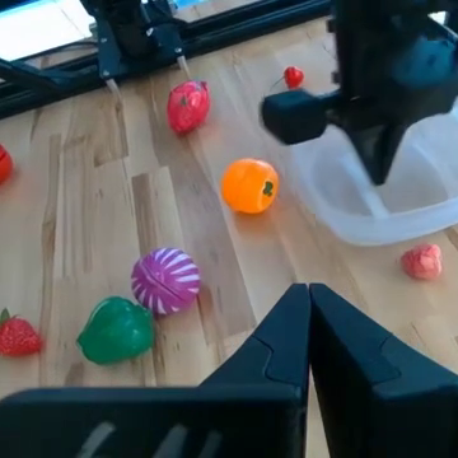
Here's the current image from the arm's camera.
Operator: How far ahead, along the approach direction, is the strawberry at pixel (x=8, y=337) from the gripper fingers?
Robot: ~7.4 inches
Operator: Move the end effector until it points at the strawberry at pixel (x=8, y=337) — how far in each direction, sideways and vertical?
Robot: left by 9.0 inches, down by 5.6 inches
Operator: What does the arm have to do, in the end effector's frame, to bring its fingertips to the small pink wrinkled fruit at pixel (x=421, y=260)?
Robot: right by 4.1 inches, down by 3.1 inches, forward by 8.0 inches
